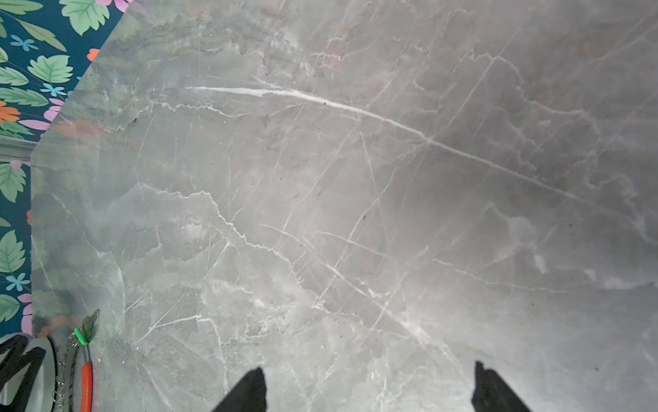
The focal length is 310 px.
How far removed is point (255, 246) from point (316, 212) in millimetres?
67

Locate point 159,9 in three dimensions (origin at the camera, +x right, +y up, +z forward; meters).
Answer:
(-0.191, 0.211, 0.387)

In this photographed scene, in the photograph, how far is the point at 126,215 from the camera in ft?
1.331

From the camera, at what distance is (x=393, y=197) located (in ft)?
0.579

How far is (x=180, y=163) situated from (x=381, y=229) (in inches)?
9.45

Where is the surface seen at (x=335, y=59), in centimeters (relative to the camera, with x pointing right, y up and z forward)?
(0.6, 9.3, 21.2)

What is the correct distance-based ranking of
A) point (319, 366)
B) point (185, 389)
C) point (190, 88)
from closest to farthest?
point (319, 366) < point (185, 389) < point (190, 88)

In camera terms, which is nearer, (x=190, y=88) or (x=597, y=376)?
(x=597, y=376)

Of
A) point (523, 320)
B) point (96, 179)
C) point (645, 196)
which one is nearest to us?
point (645, 196)

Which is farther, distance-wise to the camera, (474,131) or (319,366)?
(319,366)

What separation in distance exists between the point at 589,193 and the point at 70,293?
0.637 metres

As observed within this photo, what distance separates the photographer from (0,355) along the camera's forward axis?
429 millimetres

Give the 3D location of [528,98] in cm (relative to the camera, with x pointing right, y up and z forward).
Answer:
(9.4, 4.7, 13.4)

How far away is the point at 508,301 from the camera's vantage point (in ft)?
0.441

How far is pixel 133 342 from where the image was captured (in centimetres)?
37.4

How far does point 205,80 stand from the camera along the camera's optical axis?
313 millimetres

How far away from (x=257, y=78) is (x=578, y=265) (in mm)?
249

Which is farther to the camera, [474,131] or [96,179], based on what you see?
[96,179]

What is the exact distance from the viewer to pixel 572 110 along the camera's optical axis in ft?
0.403

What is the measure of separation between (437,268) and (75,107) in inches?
24.68

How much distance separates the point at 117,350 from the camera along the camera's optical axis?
398 mm

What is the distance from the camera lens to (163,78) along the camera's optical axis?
0.368 metres

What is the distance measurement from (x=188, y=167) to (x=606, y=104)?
1.069 ft
